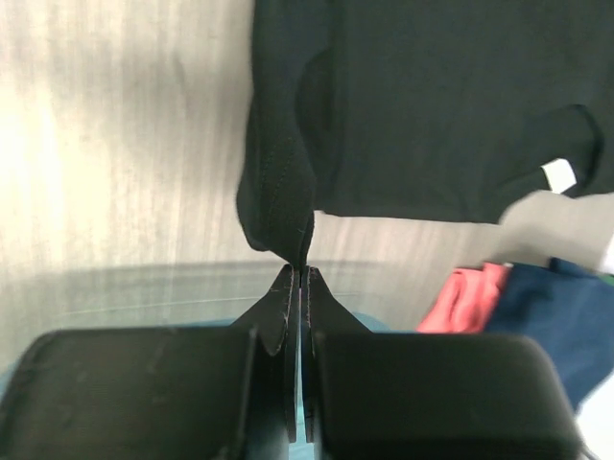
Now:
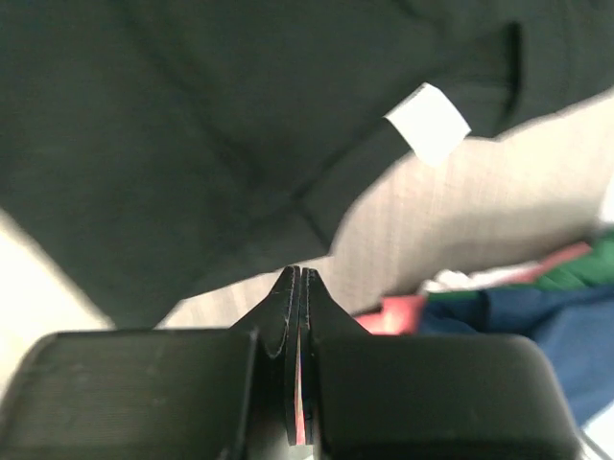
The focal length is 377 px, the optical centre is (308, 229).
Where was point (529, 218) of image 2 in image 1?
[562, 248]
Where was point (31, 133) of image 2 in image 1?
[413, 101]
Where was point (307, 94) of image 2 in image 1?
[500, 125]
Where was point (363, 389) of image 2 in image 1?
on the gripper
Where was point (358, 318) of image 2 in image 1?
[467, 272]
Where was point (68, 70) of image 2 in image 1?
[437, 83]
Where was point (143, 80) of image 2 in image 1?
[454, 96]
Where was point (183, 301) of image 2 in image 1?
[408, 213]
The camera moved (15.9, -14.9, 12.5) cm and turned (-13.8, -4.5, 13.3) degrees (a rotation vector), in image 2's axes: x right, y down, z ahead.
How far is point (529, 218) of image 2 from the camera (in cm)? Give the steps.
Same point in image 1: (562, 248)
Lens distortion: small
Without the rotation = (562, 248) rotated by (13.8, 4.5, -13.3) degrees = (604, 86)
Shift in y = 86 − 218 = -132 px
Pixels from centre = 86 − 229 = -143 px
Depth = (focal length × move down − pixels from centre × move ahead) ÷ shift = (377 × (-14.9) − (-143) × 12.5) ÷ (-132) = (-5617.3 − (-1787.5)) ÷ (-132) = -3829.8 ÷ (-132) = 29.0 cm
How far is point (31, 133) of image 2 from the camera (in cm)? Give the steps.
Same point in image 1: (413, 101)
Lens distortion: small
Without the rotation = (413, 101) rotated by (13.8, 4.5, -13.3) degrees = (413, -45)
Shift in x = 413 − 31 = 382 px
Pixels from centre = 413 − 308 = 105 px
Depth = (focal length × move right − pixels from centre × move ahead) ÷ shift = (377 × 15.9 − 105 × 12.5) ÷ 382 = (5994.3 − 1312.5) ÷ 382 = 4681.8 ÷ 382 = 12.3 cm
